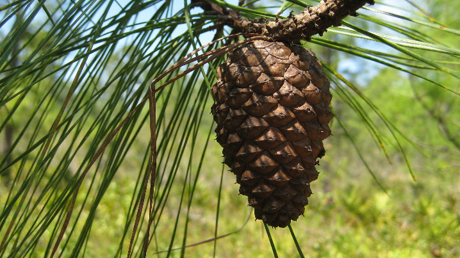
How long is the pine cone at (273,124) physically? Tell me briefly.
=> I make the pine cone at (273,124) about 4 inches.
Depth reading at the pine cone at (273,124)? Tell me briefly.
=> Approximately 10 inches.
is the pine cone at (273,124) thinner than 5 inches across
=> Yes
